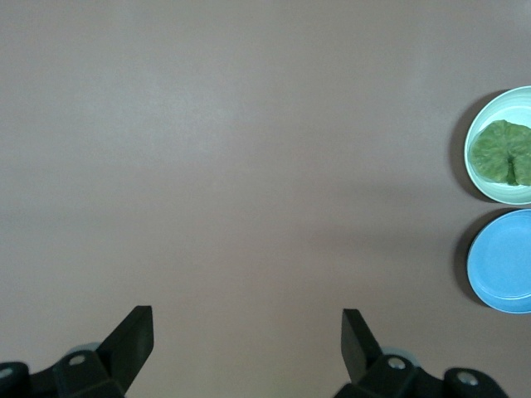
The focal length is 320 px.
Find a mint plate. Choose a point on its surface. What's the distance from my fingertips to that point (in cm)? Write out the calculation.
Where the fingertips would meet: pixel (247, 324), depth ~ 16.4 cm
Mint plate: pixel (478, 177), depth ~ 57.0 cm
Forward = object depth - fingertip depth = 57.0 - 16.4 = 40.6 cm
Right of the fingertips ~ 38.6 cm
Down from the fingertips ~ -10.6 cm
Total distance = sqrt(forward**2 + right**2 + down**2) = sqrt(40.6**2 + 38.6**2 + (-10.6)**2) = 57.0 cm
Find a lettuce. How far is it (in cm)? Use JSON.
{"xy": [501, 152], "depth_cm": 56.2}
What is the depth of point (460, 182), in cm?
58.1
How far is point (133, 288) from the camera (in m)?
0.635
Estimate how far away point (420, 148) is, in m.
0.573
